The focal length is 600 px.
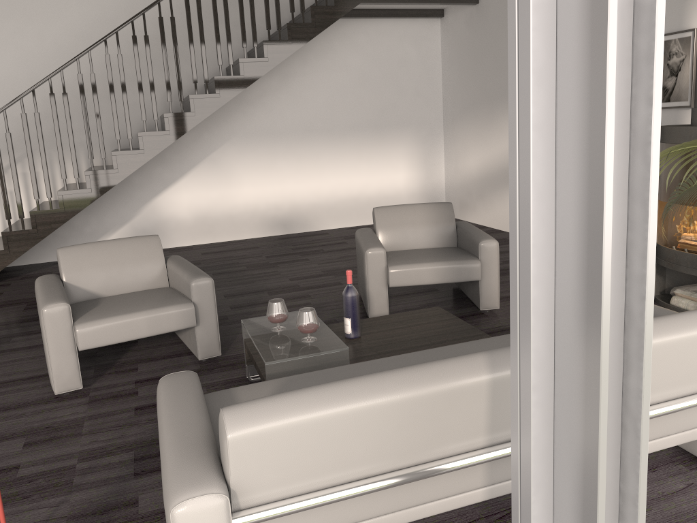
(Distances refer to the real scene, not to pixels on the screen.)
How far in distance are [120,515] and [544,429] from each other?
5.70ft

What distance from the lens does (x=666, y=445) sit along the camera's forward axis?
2.12m

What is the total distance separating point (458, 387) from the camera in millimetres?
1631

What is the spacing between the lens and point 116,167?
615 cm

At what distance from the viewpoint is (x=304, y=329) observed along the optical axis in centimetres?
290

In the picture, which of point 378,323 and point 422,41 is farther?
point 422,41

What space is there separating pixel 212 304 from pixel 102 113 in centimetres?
429

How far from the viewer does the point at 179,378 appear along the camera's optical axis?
212 centimetres

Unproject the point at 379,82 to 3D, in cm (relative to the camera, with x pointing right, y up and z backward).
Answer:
(41, 205, -797)

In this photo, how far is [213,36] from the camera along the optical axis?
7.20m

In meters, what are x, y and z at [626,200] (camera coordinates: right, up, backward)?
(0.51, 0.07, -1.11)

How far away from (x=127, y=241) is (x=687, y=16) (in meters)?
4.40

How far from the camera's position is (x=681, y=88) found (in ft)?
15.3

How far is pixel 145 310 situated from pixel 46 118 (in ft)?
14.4

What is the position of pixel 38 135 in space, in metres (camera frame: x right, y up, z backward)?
(-3.03, 1.00, -5.89)

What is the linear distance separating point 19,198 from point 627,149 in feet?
20.0

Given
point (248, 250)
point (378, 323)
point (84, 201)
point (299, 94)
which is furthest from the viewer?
point (299, 94)

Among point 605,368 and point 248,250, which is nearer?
point 605,368

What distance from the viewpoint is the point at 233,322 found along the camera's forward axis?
4.42 m

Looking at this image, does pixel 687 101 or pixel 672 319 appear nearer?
pixel 672 319

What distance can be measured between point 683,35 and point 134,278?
4.39 meters

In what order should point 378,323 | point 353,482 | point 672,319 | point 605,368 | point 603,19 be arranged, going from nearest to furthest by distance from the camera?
point 603,19 < point 605,368 < point 353,482 < point 672,319 < point 378,323

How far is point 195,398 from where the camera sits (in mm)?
1957
